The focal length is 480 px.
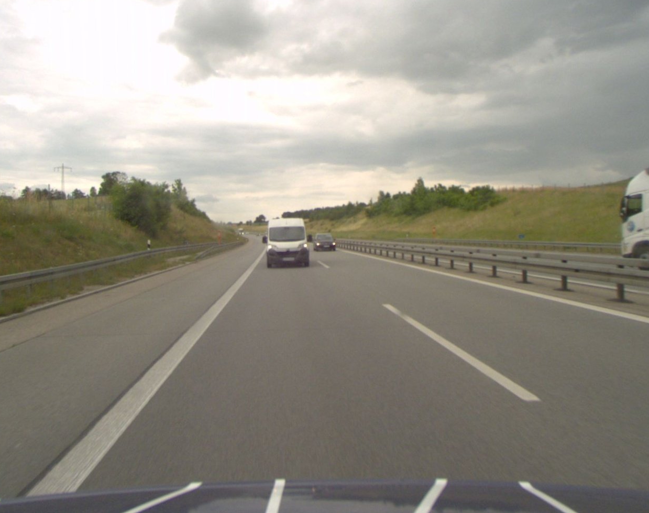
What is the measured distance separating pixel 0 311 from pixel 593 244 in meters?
34.5

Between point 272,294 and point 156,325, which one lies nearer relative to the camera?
point 156,325

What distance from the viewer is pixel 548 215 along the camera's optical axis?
52.4m

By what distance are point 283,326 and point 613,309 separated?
6.85 m

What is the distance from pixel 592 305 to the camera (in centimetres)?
1092

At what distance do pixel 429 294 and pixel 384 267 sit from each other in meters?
9.72

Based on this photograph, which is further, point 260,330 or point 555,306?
point 555,306

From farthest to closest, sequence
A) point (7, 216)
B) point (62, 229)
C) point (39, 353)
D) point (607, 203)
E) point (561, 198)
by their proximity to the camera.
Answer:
point (561, 198) > point (607, 203) > point (62, 229) > point (7, 216) > point (39, 353)

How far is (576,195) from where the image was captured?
56.3m

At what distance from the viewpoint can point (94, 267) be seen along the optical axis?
1600cm

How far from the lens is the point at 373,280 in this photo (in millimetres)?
17016

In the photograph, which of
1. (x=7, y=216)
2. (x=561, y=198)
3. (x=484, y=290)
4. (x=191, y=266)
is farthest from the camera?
(x=561, y=198)

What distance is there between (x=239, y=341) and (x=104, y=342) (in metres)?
2.20

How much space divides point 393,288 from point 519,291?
3289 mm

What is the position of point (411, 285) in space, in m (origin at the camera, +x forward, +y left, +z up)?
(14.75, -2.51, -0.87)

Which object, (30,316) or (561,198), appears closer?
(30,316)

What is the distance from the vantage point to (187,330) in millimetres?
8508

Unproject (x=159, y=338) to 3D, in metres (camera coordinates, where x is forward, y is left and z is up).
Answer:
(7.82, 2.83, -1.38)

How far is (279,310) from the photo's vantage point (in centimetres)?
1052

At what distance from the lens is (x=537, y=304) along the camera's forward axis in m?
10.9

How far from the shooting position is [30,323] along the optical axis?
9364 millimetres

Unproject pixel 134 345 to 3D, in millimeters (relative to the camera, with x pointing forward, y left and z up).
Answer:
(7370, 3074, -1405)

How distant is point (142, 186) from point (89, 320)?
30.7 metres
